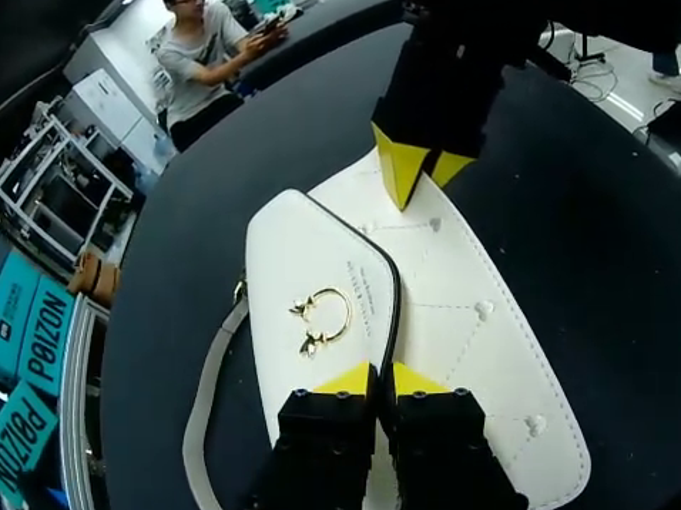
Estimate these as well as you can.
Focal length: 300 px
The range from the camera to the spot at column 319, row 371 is 12.8 centimeters.
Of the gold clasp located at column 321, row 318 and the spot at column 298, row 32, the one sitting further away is the spot at column 298, row 32.
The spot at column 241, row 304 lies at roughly 22.8 centimeters from the camera.
